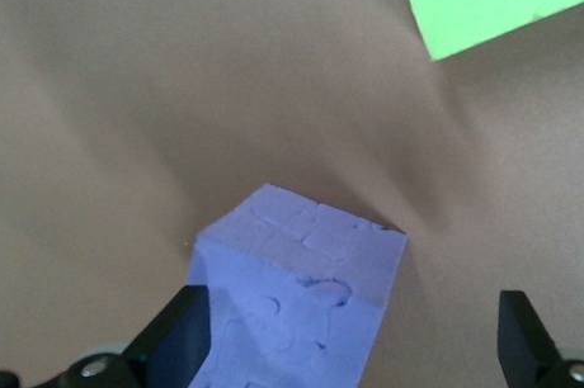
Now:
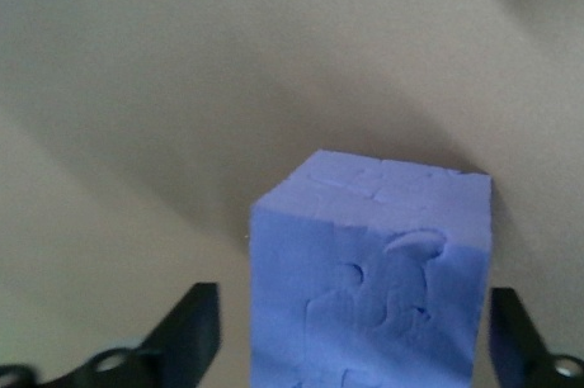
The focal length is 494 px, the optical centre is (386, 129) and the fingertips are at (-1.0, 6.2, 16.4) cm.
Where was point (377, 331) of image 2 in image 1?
[282, 356]
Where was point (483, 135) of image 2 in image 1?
[406, 200]
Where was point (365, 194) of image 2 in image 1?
[296, 237]
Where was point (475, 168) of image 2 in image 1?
[395, 226]
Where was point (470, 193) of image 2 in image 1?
[384, 250]
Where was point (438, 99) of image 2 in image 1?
[375, 163]
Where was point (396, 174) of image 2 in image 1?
[327, 220]
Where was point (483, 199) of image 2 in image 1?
[393, 258]
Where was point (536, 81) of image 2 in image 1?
[459, 166]
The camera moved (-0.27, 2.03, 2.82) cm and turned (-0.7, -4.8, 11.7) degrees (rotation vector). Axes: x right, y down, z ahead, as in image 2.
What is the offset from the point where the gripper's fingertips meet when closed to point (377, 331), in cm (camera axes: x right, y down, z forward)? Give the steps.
Match in image 1: (282, 356)
Lens distortion: small
Corrected for the turn = (282, 356) rotated by (0.7, 4.8, -11.7) degrees = (371, 358)
Disparity in y = 358 - 331 = 27 px
Pixels from centre = 358 - 129 = 229 px
Depth = (focal length * move down - pixels from centre * move ahead) / disparity = (494 * 2.03 - 229 * 2.82) / 27 = (1002.82 - 645.78) / 27 = 357.04 / 27 = 13.2 cm
Right of the camera = (x - centre x) * depth / focal length = (377 - 386) * 13.2 / 494 = -0.2 cm
Down from the camera = (y - centre y) * depth / focal length = (331 - 129) * 13.2 / 494 = 5.4 cm
Offset = (right, down, depth) - fingertips = (-0.2, 5.4, 13.2) - (-1.0, 6.2, 16.4) = (0.8, -0.8, -3.2) cm
Would closing now pinch that exact spot? maybe
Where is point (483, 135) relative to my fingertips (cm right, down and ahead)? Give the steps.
Match in image 1: (406, 200)
Lens distortion: small
Corrected for the turn = (406, 200) rotated by (0.7, 4.8, -11.7) degrees = (461, 185)
Disparity in y = 185 - 135 = 50 px
Pixels from centre = 185 - 129 = 56 px
Depth = (focal length * move down - pixels from centre * move ahead) / disparity = (494 * 2.03 - 56 * 2.82) / 50 = (1002.82 - 157.92) / 50 = 844.9 / 50 = 16.9 cm
Right of the camera = (x - centre x) * depth / focal length = (483 - 386) * 16.9 / 494 = 3.3 cm
Down from the camera = (y - centre y) * depth / focal length = (135 - 129) * 16.9 / 494 = 0.2 cm
Offset = (right, down, depth) - fingertips = (3.3, 0.2, 16.9) - (-1.0, 6.2, 16.4) = (4.3, -6.0, 0.5) cm
Would closing now pinch that exact spot? no
